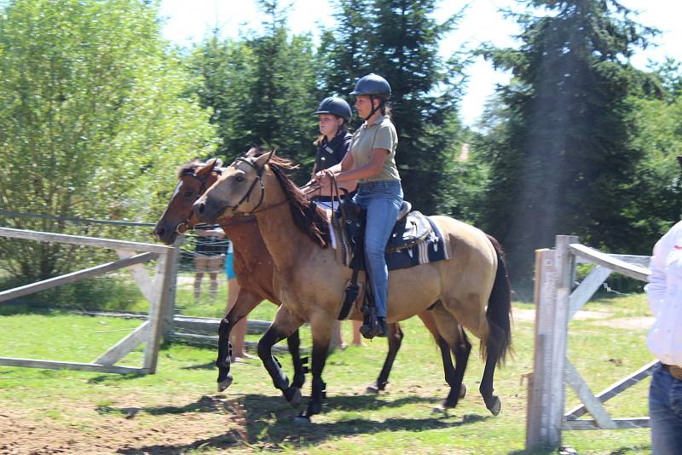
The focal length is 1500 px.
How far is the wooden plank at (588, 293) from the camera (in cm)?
1031.2
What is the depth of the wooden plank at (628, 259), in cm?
1064.1
